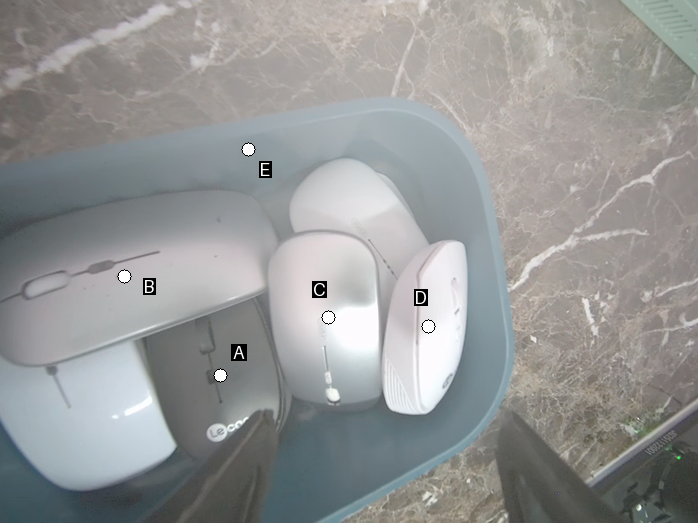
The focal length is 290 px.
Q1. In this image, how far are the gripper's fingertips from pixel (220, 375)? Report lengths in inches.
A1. Pixel (220, 375) is located 3.9 inches from the end effector's fingertips.

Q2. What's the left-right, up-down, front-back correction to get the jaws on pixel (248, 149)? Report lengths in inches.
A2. Your fingertips get to pixel (248, 149) if you move the hand 2.2 inches to the left, 2.8 inches up and 2.5 inches forward.

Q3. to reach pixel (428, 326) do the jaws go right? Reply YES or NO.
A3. YES

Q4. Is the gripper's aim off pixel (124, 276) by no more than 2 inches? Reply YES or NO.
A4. NO

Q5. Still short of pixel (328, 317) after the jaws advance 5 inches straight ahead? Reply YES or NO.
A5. NO

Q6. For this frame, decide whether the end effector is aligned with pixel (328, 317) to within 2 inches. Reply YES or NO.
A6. YES

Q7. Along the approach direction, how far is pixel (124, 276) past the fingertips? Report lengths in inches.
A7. Moving straight along its axis, the tool tip reaches the level of pixel (124, 276) after 1.9 inches.

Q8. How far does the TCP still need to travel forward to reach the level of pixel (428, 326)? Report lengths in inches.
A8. The approach-axis offset between the TCP and pixel (428, 326) is 1.9 inches.

